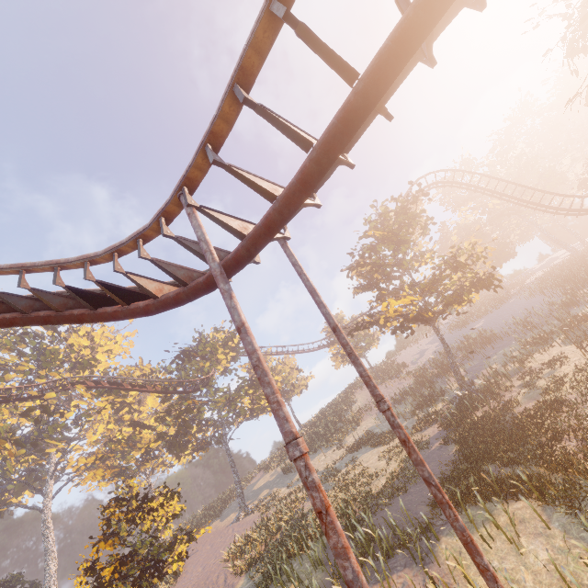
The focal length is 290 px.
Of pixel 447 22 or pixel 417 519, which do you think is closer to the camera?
pixel 447 22

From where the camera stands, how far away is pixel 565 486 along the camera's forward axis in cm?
926

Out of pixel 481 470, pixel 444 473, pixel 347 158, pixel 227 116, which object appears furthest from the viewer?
pixel 444 473

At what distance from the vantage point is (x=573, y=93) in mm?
54594

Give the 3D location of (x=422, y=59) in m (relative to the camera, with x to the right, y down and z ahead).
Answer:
(1.85, -3.39, 4.25)

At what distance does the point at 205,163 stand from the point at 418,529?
13.8 metres

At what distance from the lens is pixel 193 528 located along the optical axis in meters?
34.3

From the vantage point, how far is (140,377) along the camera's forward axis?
43125 millimetres

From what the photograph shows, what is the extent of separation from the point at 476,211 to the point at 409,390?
39.6 meters

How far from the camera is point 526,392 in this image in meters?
17.3

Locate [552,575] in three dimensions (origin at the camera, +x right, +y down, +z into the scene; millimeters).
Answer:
(6756, 7356, 7680)

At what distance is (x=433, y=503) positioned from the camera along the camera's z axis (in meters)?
12.4

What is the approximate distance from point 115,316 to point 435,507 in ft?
45.5

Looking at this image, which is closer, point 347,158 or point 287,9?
point 287,9

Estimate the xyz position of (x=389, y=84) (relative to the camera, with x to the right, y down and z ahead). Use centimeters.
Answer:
(110, -243, 341)

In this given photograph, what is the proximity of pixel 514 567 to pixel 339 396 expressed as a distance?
41.9 metres

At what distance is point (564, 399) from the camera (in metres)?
14.2

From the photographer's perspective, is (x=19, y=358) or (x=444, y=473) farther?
(x=19, y=358)

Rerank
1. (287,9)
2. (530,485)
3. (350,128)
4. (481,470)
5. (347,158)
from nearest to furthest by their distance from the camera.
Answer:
(287,9) < (350,128) < (347,158) < (530,485) < (481,470)

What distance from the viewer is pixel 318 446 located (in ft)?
118

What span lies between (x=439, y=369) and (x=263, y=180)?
3354cm

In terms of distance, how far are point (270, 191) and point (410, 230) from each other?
69.3 feet

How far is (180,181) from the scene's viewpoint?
450cm
